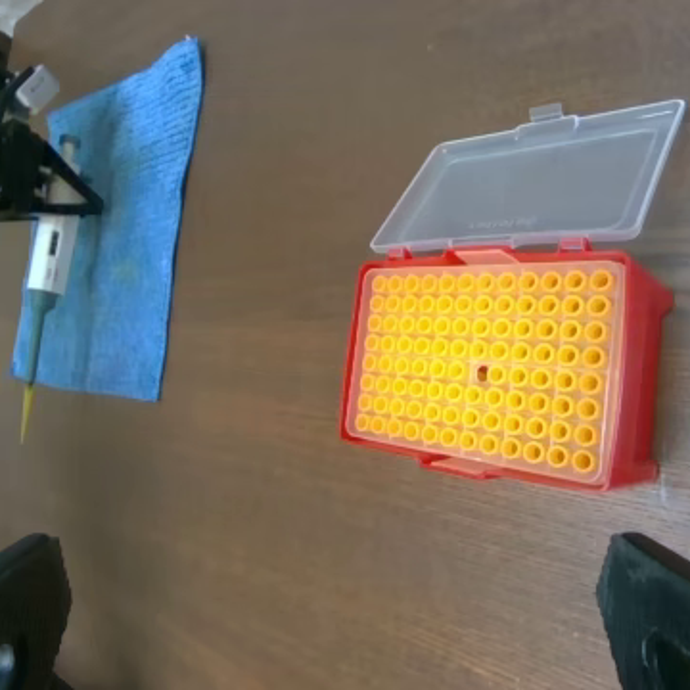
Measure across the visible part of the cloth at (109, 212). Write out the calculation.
True size ~ 30.3 cm
Opposite edges: (84, 392), (128, 79)
Size in the image = sqrt((128 - 84)**2 + (392 - 79)**2) = 316 px
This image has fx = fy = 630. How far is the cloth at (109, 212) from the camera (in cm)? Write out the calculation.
Distance = focal length * true size / size in the image = 630 * 30.3 / 316 = 60.4 cm
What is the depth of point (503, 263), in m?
0.250
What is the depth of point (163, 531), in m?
0.476
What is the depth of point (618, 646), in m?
0.094
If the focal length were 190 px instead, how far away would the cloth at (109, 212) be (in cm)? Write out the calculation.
Distance = focal length * true size / size in the image = 190 * 30.3 / 316 = 18.2 cm
